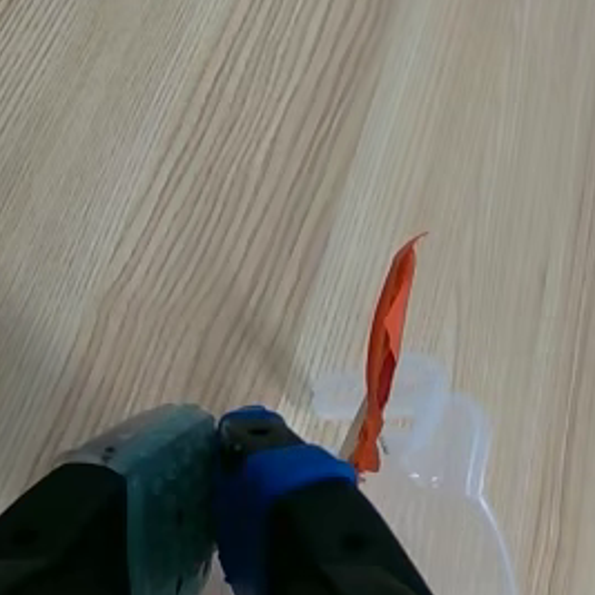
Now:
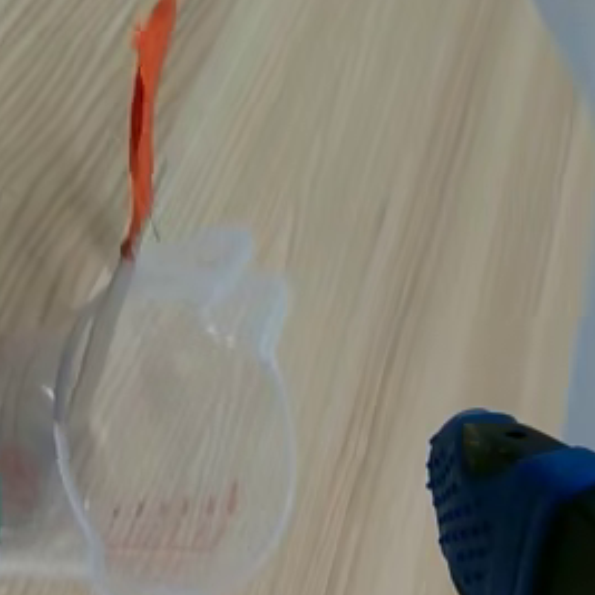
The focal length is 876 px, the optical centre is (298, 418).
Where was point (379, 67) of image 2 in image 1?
[521, 127]
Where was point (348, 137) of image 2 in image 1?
[499, 207]
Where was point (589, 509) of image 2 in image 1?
on the gripper
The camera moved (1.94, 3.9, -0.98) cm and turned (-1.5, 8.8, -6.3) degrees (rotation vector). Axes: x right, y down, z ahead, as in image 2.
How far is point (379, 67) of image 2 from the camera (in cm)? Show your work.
Match in image 1: (521, 127)
Lens distortion: small
Without the rotation = (521, 127) rotated by (1.5, -8.8, 6.3) degrees = (414, 129)
Shift in y = 129 − 67 = 62 px
Pixels from centre = 129 − 418 = -289 px
Depth = (focal length × move down − pixels from centre × move ahead) ÷ shift = (876 × 3.9 − (-289) × (-0.98)) ÷ 62 = (3416.4 − 283.22) ÷ 62 = 3133.18 ÷ 62 = 50.5 cm
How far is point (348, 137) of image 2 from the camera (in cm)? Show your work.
Match in image 1: (499, 207)
Lens distortion: small
Without the rotation = (499, 207) rotated by (1.5, -8.8, 6.3) degrees = (385, 204)
Shift in y = 204 − 137 = 67 px
Pixels from centre = 204 − 418 = -214 px
Depth = (focal length × move down − pixels from centre × move ahead) ÷ shift = (876 × 3.9 − (-214) × (-0.98)) ÷ 67 = (3416.4 − 209.72) ÷ 67 = 3206.68 ÷ 67 = 47.9 cm
